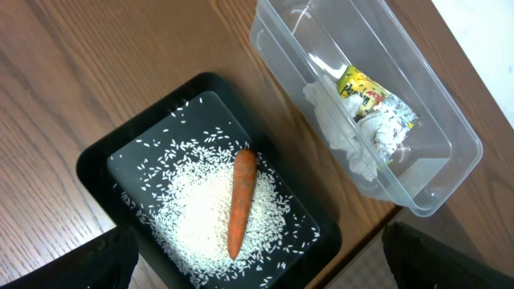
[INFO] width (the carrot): 1 inch
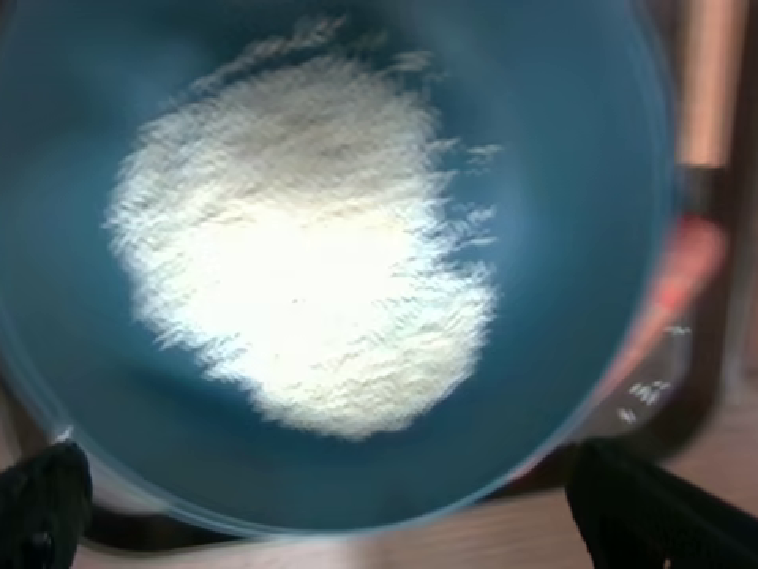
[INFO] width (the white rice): 5 inches
